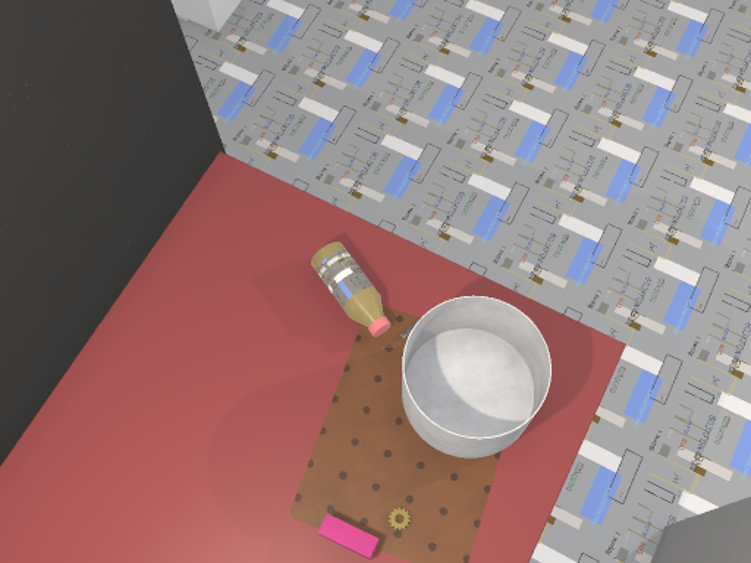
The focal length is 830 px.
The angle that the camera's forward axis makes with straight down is 22°.
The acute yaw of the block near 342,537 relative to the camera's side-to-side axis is 25°.
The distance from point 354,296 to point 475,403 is 22.1 cm.
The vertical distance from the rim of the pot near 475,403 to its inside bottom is 12.3 cm.
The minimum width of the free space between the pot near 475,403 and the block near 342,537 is 14.1 cm.
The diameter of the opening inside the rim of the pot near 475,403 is 18.0 cm.
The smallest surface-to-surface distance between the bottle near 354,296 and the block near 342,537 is 24.5 cm.
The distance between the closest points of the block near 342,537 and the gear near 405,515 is 2.4 cm.
